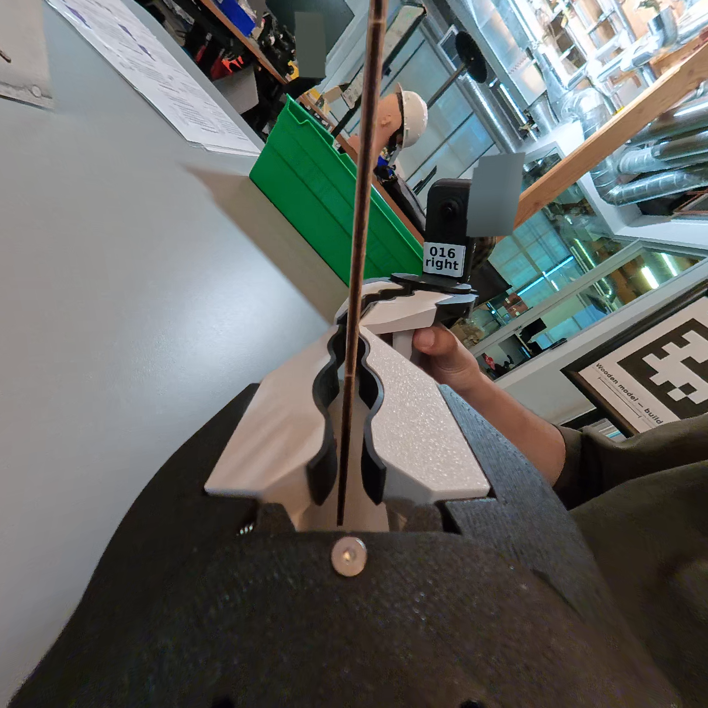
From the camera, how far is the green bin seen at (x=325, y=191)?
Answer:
Approx. 14.8 inches.
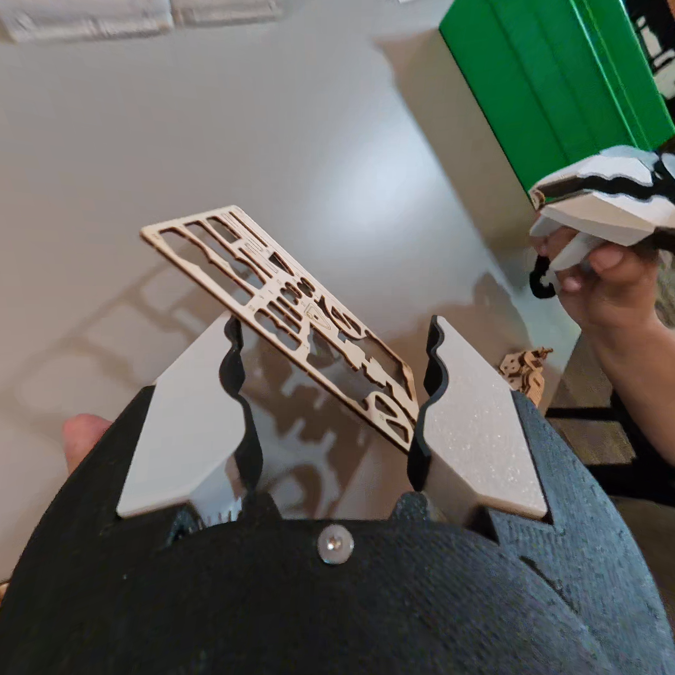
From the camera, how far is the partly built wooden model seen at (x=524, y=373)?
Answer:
Approx. 10.2 inches.
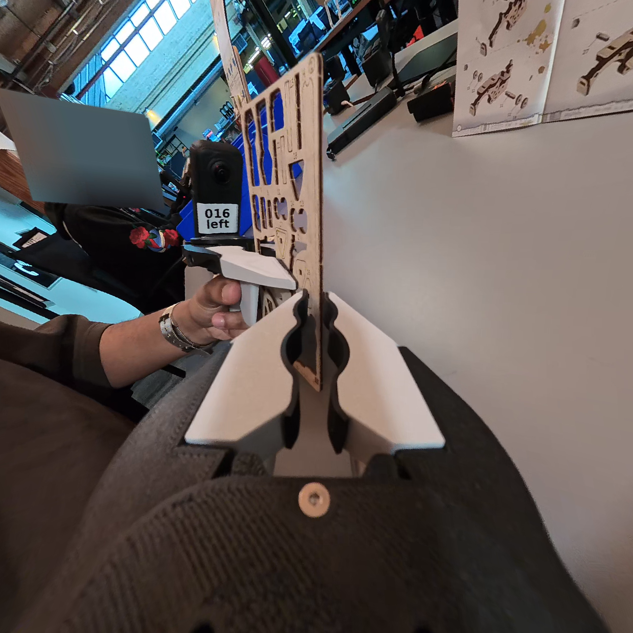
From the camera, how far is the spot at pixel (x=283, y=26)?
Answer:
Approx. 172.0 inches.
